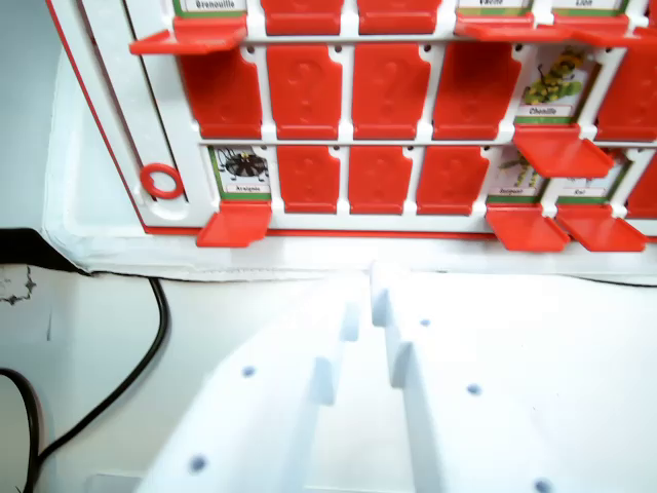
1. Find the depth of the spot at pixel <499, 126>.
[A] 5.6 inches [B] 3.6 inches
A
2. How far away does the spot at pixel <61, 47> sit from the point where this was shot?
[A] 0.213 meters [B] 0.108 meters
A
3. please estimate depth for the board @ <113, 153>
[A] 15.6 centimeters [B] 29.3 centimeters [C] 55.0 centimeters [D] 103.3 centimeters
A
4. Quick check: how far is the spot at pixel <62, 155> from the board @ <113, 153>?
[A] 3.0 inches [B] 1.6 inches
A
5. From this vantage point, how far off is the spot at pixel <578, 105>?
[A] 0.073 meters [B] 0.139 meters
B
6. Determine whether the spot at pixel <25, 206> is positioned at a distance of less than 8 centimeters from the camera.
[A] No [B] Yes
A
